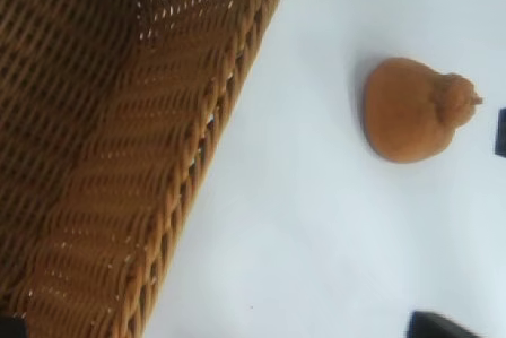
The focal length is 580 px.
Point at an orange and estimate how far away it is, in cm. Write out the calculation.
Location: (413, 106)
Edge pixels: (362, 97), (457, 128)
Size in the image = √((457 − 362)² + (128 − 97)²) = 100 px
Actual size ≈ 7.6 cm
Depth = focal length × actual size ÷ size in the image = 580 × 7.6 ÷ 100 = 44.1 cm
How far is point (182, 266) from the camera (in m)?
0.37
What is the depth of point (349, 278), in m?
0.46
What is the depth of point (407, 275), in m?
0.50
